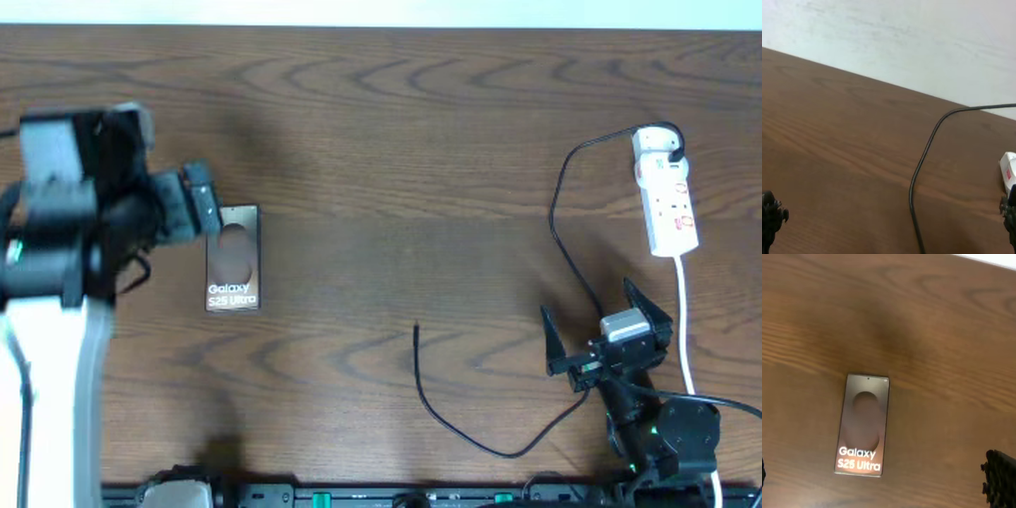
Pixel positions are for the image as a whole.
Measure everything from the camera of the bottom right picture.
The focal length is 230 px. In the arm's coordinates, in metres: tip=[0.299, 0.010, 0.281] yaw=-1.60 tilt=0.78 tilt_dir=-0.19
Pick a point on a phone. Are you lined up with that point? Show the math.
Phone: at (865, 423)
Going straight down, the gripper lands at: (851, 456)
Gap right in the picture ≈ 0.021 m
Gap up in the picture ≈ 0.053 m
Picture right, in the arm's axes = (cos(yaw), sin(yaw)) = (cos(-1.60), sin(-1.60)) = (-0.029, -1.000)
Picture up, in the arm's axes = (-sin(yaw), cos(yaw)) = (1.000, -0.029)
Move = gap right × picture right + gap up × picture up = 0.021 × (-0.029, -1.000) + 0.053 × (1.000, -0.029) = (0.052, -0.023) m
Target = tip + move = (0.299, 0.010) + (0.052, -0.023) = (0.351, -0.013) m
Length of the move = √(0.052² + (-0.023)²) = 0.057 m
Lined up (within 0.02 m)? 0.057 ≥ 0.02, so no
